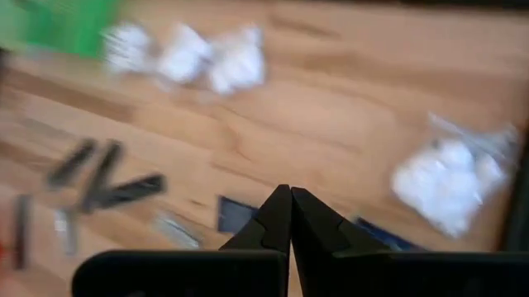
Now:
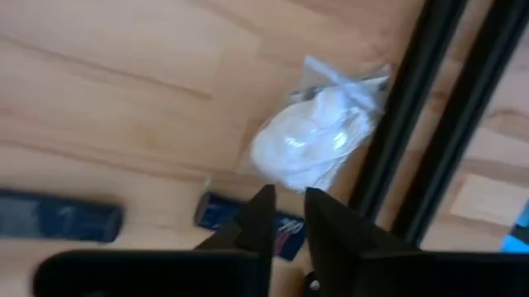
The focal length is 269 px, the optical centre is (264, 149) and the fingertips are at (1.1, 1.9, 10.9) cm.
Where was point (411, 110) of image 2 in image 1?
out of view
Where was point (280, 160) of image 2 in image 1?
[414, 189]
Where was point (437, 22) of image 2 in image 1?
out of view
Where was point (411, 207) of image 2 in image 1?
out of view
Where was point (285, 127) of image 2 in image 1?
[417, 166]
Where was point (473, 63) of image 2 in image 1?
out of view
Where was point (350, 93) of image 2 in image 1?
[475, 143]
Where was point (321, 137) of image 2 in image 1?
[451, 175]
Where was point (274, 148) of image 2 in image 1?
[408, 180]
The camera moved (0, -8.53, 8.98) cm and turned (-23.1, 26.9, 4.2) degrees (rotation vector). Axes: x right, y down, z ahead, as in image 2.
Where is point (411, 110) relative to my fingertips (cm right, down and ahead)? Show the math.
In image 1: out of view, so can't triangulate
Estimated depth ~ 21.3 cm
Right of the camera = (x - centre x) * depth / focal length = (411 - 264) * 21.3 / 269 = 11.6 cm
Down from the camera = (y - centre y) * depth / focal length = (110 - 149) * 21.3 / 269 = -3.1 cm
Offset = (right, down, depth) - fingertips = (11.6, -3.1, 21.3) - (1.1, 1.9, 10.9) = (10.5, -5.0, 10.4) cm
Between the fingers? no
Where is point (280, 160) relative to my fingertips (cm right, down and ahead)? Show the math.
In image 1: (414, 189)
Lens distortion: small
Without the rotation = (414, 189) rotated by (23.1, -26.9, -4.2) degrees = (274, 73)
Shift in y = 73 - 160 = -87 px
Pixels from centre = 73 - 149 = -76 px
Depth = (focal length * move down - pixels from centre * move ahead) / shift = (269 * (-8.53) - (-76) * 8.98) / (-87) = (-2294.57 - (-682.48)) / (-87) = -1612.09 / (-87) = 18.5 cm
Right of the camera = (x - centre x) * depth / focal length = (280 - 264) * 18.5 / 269 = 1.1 cm
Down from the camera = (y - centre y) * depth / focal length = (160 - 149) * 18.5 / 269 = 0.8 cm
Offset = (right, down, depth) - fingertips = (1.1, 0.8, 18.5) - (1.1, 1.9, 10.9) = (0.0, -1.1, 7.6) cm
Between the fingers? no
